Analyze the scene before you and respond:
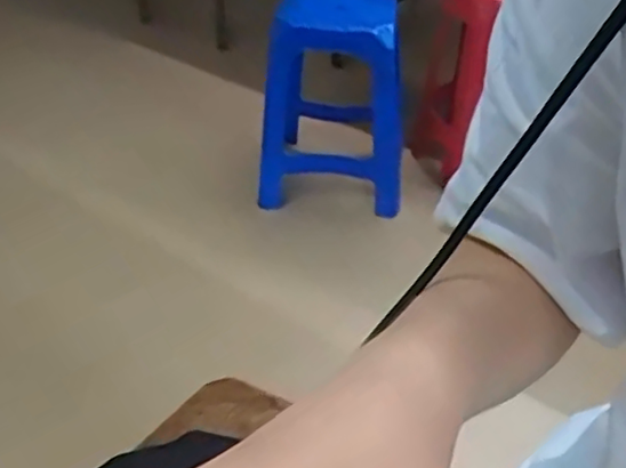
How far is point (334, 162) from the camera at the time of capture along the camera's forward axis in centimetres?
170.0

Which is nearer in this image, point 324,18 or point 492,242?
point 492,242

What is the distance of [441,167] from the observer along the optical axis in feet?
6.172

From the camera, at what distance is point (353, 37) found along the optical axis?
4.856ft

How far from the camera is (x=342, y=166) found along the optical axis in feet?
5.508

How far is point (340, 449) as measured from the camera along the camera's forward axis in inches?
8.11

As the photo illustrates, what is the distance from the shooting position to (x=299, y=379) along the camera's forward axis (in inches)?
70.72

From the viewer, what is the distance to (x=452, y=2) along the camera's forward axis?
1625 mm

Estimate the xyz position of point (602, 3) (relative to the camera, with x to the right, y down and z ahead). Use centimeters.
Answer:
(9.7, -7.7, 24.0)

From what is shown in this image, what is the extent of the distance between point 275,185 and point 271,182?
0.56 inches

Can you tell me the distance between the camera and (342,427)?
21.4cm

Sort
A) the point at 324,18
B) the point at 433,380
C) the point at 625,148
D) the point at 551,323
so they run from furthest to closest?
the point at 324,18, the point at 551,323, the point at 625,148, the point at 433,380

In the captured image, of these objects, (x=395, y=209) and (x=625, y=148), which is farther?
(x=395, y=209)

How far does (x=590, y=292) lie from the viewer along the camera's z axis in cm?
33.4

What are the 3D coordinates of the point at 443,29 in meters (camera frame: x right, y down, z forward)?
(0.312, -0.485, 1.736)

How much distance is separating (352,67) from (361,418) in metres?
2.345

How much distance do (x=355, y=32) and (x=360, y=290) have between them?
65.8 centimetres

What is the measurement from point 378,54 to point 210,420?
3.357ft

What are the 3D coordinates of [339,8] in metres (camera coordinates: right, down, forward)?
(0.057, -0.457, 1.510)

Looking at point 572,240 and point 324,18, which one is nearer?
point 572,240

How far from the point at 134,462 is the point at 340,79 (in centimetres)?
200.0

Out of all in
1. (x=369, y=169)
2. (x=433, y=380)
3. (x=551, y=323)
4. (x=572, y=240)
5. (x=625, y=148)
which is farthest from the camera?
(x=369, y=169)

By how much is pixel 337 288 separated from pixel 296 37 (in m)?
0.638
